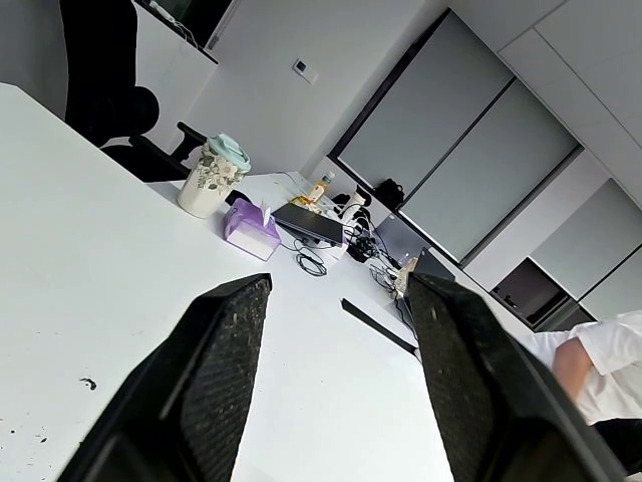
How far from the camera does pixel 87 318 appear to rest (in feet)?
0.92

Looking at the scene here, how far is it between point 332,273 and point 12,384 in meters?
0.72

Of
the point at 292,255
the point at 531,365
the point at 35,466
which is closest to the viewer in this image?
the point at 531,365

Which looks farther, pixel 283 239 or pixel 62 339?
pixel 283 239

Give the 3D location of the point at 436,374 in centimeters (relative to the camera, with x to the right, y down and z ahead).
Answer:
(2.6, 2.8, 7.6)

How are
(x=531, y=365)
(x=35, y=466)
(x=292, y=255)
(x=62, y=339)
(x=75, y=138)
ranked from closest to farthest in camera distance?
(x=531, y=365) → (x=35, y=466) → (x=62, y=339) → (x=75, y=138) → (x=292, y=255)

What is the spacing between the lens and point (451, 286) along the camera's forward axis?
8.0 cm

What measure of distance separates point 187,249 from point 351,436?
364mm

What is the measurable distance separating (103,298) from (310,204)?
97.9 centimetres

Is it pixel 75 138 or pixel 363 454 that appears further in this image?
pixel 75 138

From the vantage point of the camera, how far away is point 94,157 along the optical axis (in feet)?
1.67

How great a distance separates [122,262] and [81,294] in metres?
0.08

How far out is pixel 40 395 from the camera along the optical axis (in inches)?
8.36

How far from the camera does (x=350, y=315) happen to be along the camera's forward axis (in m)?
0.73

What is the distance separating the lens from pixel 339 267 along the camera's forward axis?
0.99m

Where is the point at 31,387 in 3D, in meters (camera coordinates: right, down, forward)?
(-0.212, 0.089, 0.212)

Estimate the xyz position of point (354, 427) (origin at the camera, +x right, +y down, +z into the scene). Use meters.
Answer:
(0.030, 0.227, 0.417)

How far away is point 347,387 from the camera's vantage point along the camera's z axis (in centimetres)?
48.4

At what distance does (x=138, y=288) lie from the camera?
350 mm

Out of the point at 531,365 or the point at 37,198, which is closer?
the point at 531,365

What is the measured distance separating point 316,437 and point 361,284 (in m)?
0.67

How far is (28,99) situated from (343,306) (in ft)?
2.31

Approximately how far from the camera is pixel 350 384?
494 millimetres
